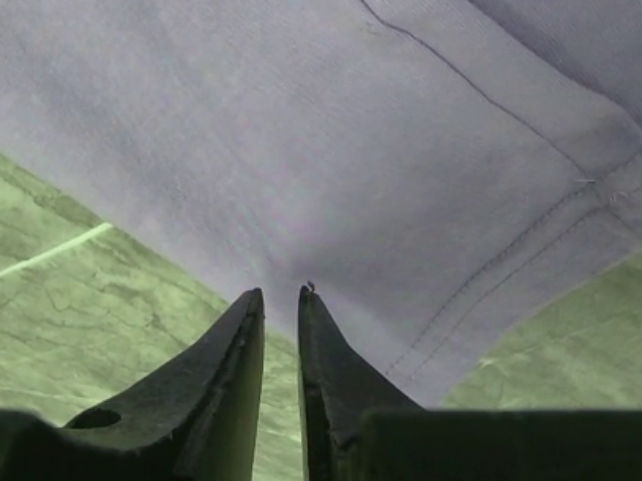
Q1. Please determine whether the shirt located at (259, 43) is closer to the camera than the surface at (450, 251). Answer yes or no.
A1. Yes.

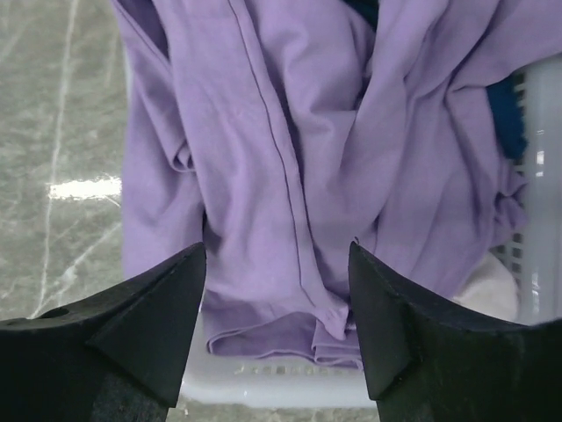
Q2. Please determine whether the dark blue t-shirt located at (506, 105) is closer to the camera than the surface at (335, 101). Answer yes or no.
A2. No.

